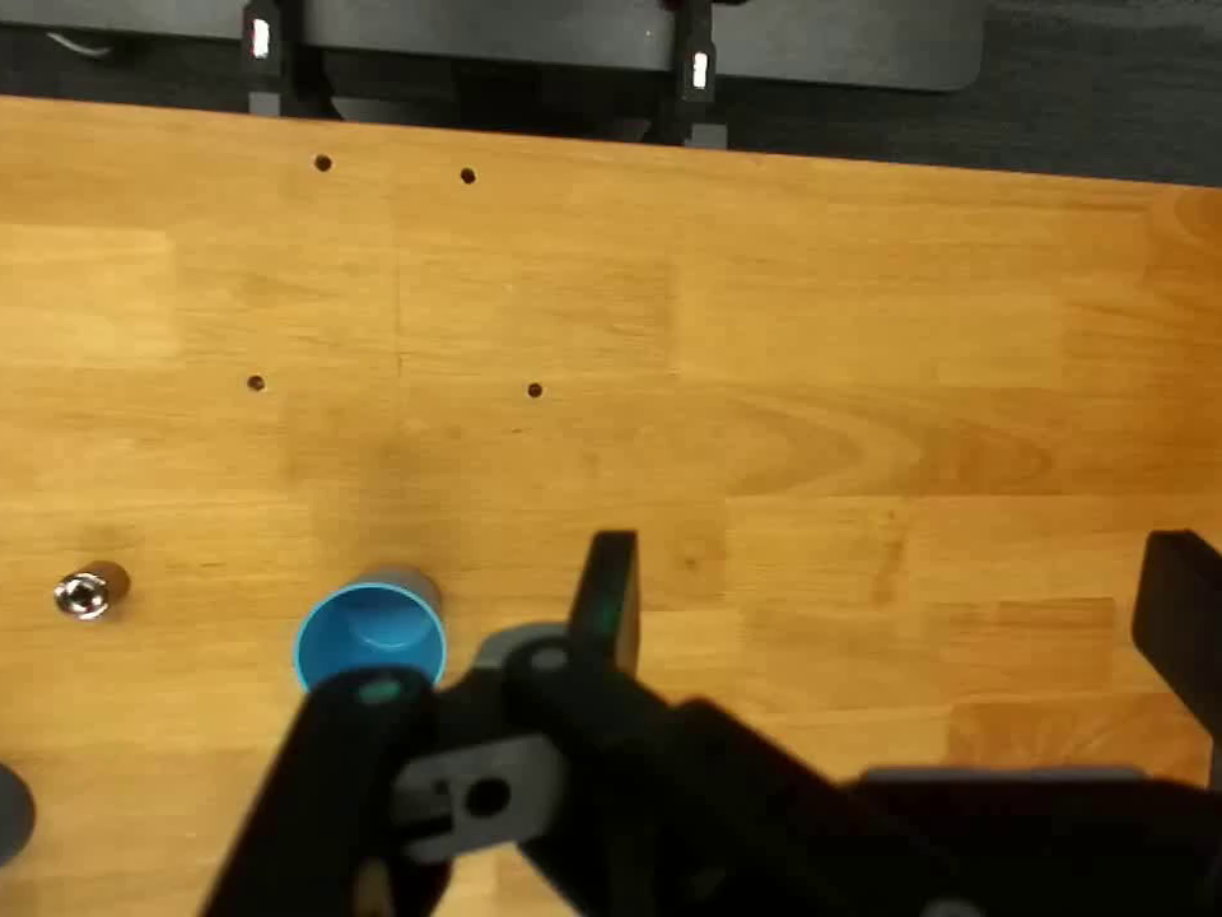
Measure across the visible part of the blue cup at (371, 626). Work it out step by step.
Real size ≈ 8.5 cm
Opposite edges: (299, 630), (441, 623)
Size in pixels = √((441 − 299)² + (630 − 623)²) = 142 px
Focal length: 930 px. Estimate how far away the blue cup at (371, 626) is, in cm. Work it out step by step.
Distance from the camera = focal length × real size / size in pixels = 930 × 8.5 / 142 = 55.7 cm
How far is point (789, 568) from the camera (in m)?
0.63
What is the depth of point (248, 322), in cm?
54.3
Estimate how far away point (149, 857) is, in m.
0.57
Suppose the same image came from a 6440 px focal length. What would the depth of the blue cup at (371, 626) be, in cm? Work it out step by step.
Distance from the camera = focal length × real size / size in pixels = 6440 × 8.5 / 142 = 385.5 cm
